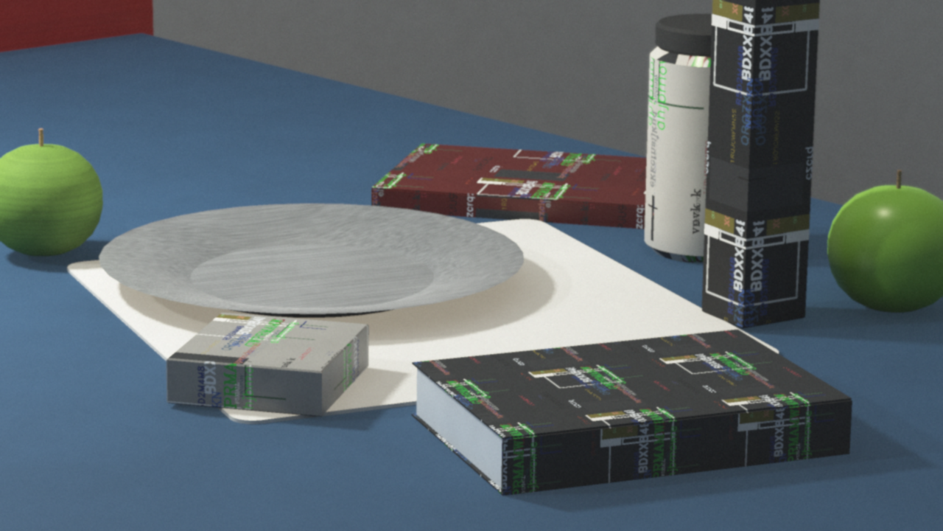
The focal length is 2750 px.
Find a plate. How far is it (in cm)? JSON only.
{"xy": [312, 259], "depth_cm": 160.6}
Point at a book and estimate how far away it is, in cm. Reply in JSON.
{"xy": [628, 411], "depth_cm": 127.1}
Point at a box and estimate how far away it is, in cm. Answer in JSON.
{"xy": [268, 364], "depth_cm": 134.1}
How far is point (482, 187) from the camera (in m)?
1.745
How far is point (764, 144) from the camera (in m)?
1.471
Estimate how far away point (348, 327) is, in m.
1.404
